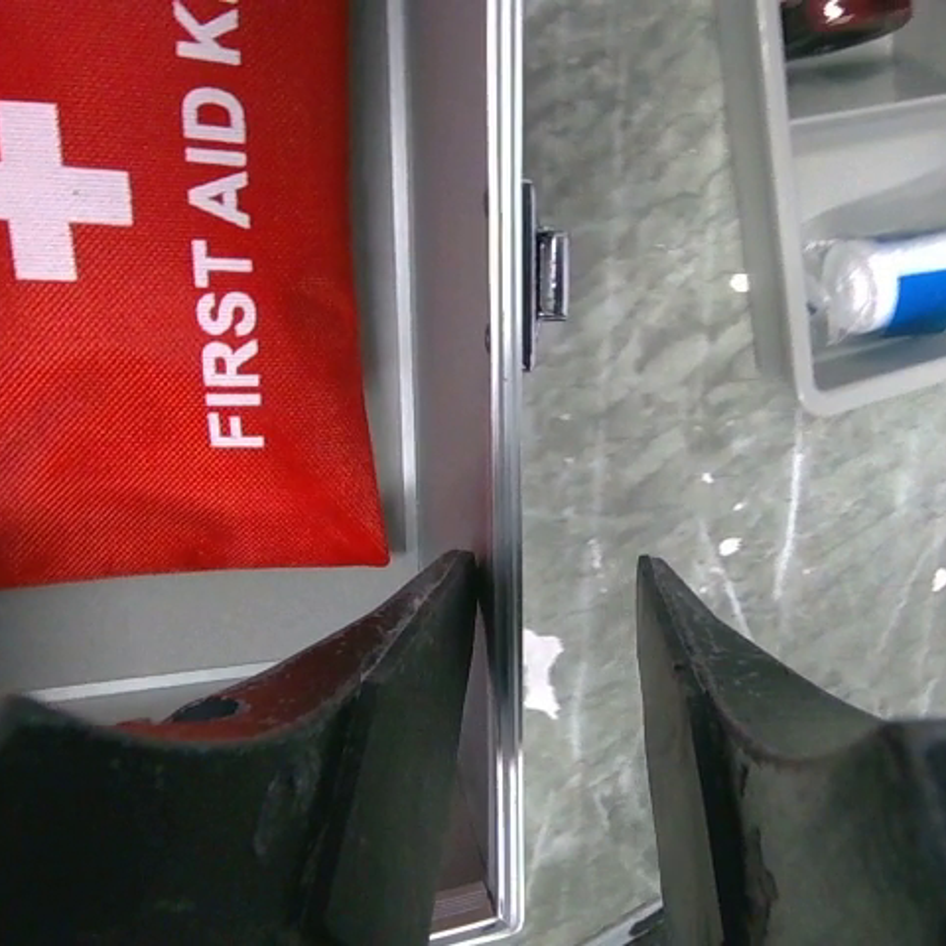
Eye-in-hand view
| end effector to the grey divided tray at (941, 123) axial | 0.192 m |
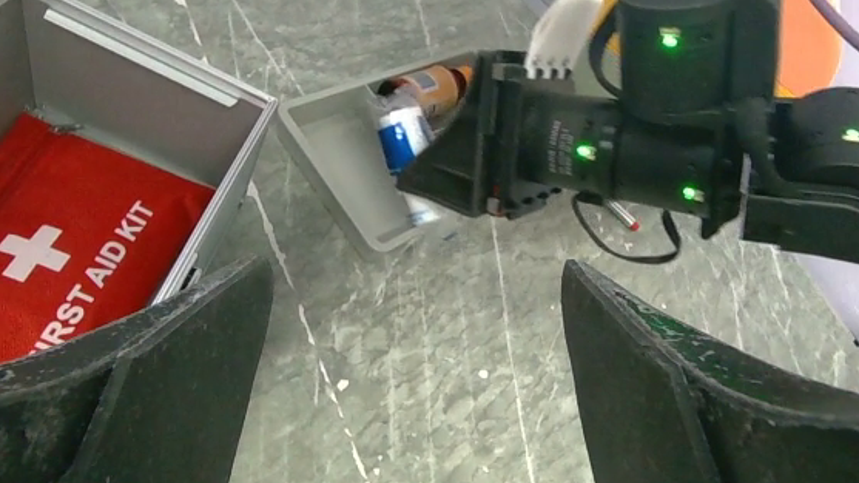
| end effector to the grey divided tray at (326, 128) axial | 0.298 m |
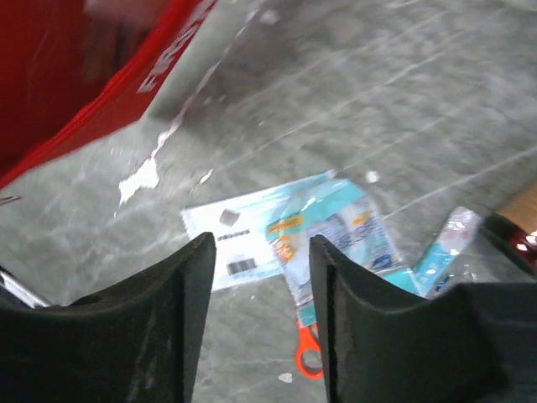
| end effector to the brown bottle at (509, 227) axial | 0.017 m |
